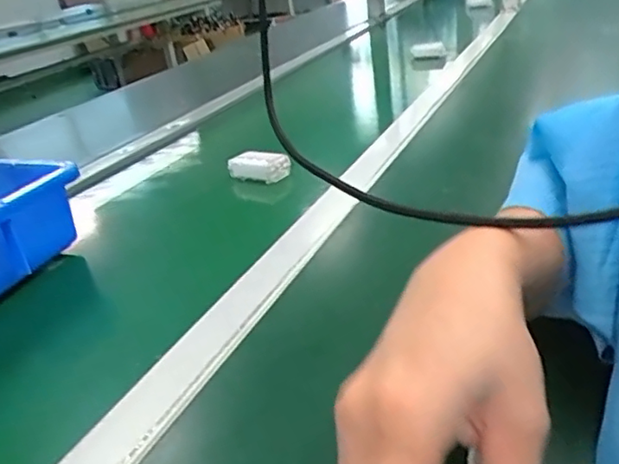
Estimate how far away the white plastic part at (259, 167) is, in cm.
64.4
